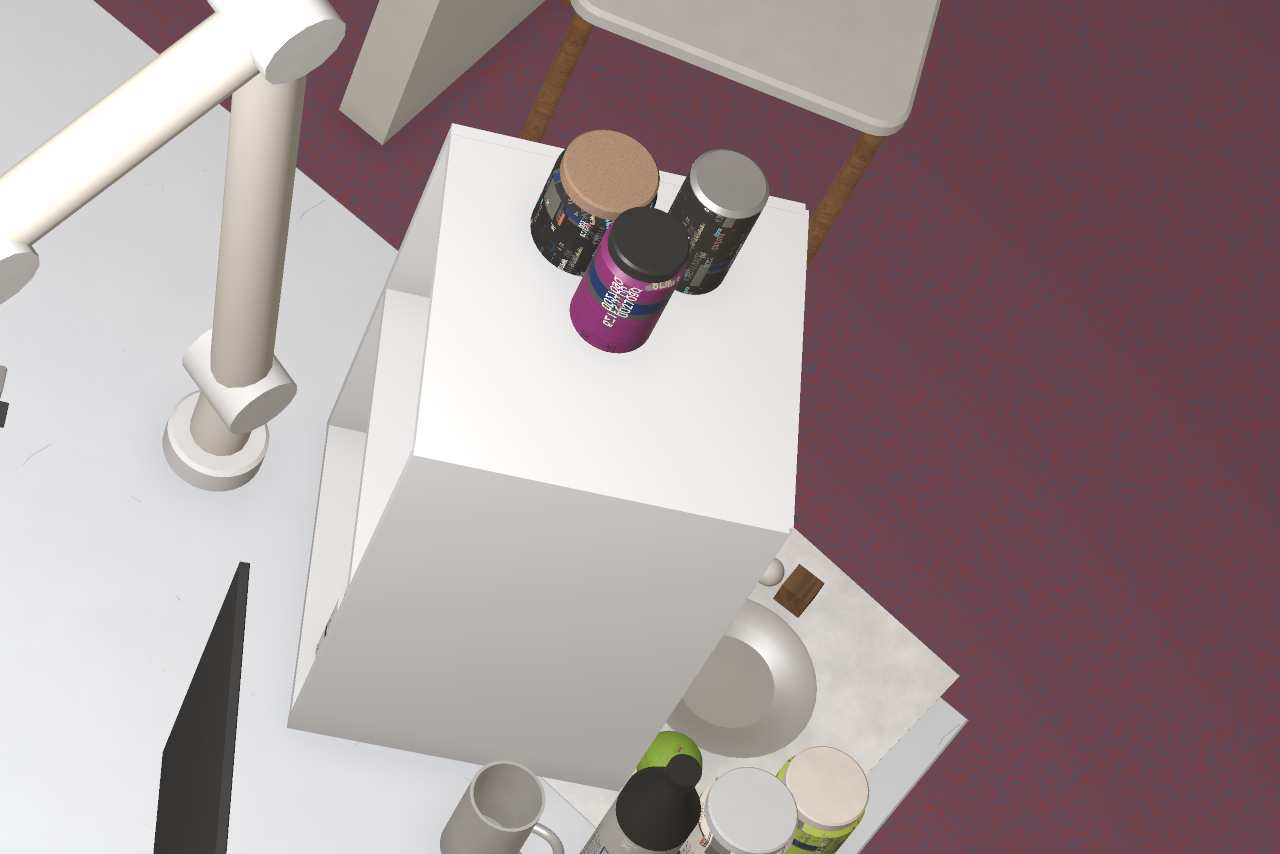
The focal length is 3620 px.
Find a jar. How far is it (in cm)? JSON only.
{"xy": [824, 798], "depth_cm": 320.2}
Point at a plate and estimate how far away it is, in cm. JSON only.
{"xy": [750, 689], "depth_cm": 334.9}
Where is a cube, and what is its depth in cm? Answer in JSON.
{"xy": [798, 590], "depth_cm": 338.8}
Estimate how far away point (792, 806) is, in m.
3.164
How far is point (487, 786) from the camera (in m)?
3.155
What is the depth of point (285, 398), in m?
3.216
